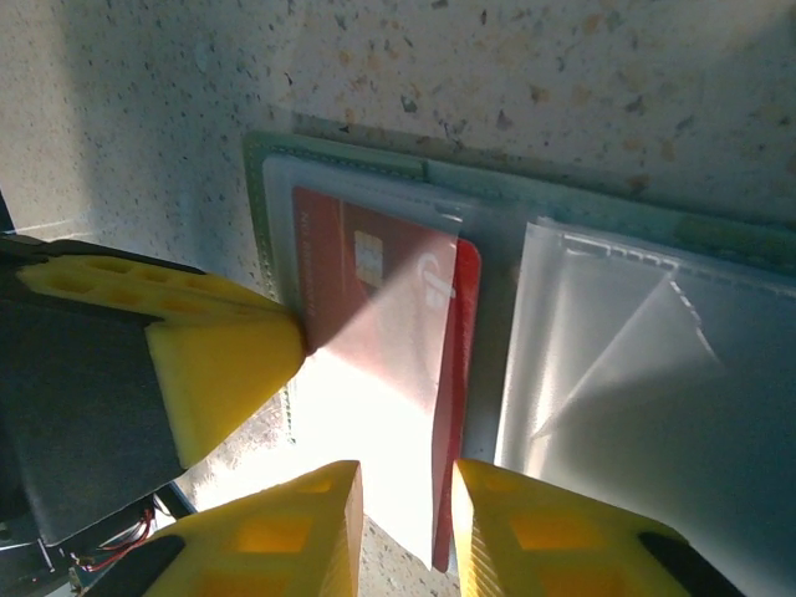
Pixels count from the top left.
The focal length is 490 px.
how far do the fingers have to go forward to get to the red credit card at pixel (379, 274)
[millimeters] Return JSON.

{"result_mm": 28}

